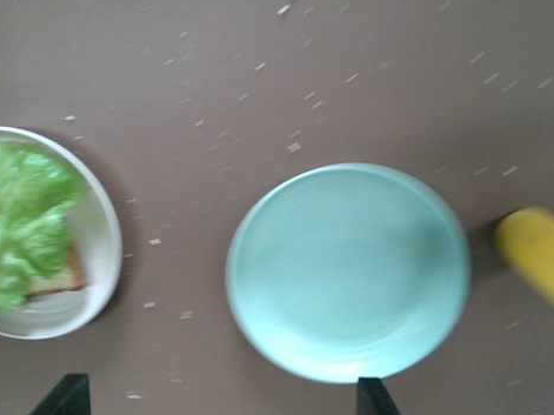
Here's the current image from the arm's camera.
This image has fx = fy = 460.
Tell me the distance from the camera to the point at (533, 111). 37.1 centimeters.
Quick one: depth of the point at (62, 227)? 39.1 centimeters.
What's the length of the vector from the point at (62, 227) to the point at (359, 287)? 26.7 centimeters.
